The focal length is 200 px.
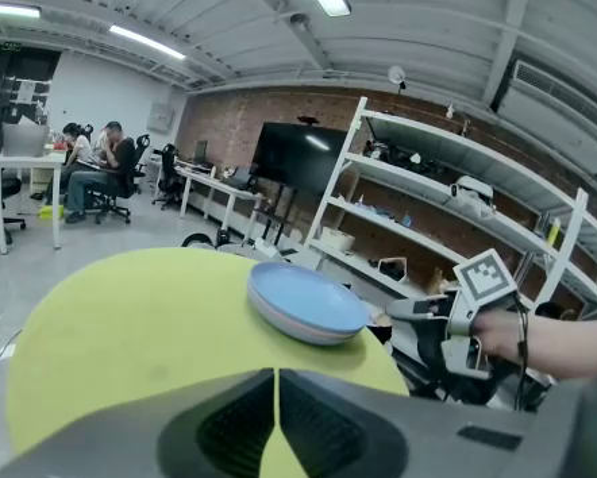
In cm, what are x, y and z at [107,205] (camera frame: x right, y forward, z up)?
(-232.3, 192.0, 50.1)

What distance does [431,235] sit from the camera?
1931mm

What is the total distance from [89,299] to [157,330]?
0.371 feet

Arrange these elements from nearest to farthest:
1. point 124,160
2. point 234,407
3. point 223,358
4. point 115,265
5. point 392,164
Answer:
1. point 234,407
2. point 223,358
3. point 115,265
4. point 392,164
5. point 124,160

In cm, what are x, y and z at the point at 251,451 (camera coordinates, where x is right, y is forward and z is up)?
(-2.1, 6.8, -10.6)

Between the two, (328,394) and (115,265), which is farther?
(115,265)

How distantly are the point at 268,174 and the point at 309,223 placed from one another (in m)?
0.80

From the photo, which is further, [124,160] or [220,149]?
[220,149]

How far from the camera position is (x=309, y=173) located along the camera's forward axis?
2.17 meters

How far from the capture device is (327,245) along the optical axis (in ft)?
6.21

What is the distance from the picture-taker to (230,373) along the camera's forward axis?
0.20 m

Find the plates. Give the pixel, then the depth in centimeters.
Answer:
(303,300), 43.1 centimeters

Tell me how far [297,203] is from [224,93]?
9.665ft

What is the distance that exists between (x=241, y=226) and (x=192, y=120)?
3099 millimetres

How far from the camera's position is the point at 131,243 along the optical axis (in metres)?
1.71

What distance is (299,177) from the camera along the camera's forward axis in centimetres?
223.8

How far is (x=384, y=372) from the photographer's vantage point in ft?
1.00

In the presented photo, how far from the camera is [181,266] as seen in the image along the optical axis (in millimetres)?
370
